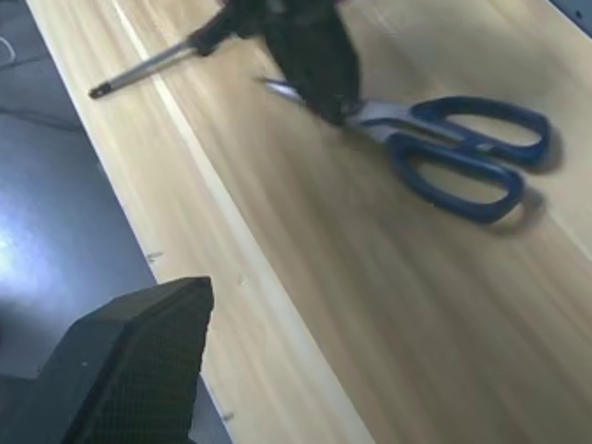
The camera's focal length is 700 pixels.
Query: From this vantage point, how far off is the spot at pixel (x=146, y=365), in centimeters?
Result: 8.0 centimeters.
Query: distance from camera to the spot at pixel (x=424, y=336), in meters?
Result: 0.334 meters.
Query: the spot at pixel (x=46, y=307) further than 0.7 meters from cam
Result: Yep.
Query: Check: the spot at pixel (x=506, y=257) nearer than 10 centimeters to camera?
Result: Nope.
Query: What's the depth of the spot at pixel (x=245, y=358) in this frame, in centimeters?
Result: 34.1 centimeters.
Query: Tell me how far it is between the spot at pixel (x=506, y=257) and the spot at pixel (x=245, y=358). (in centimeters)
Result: 14.2 centimeters.
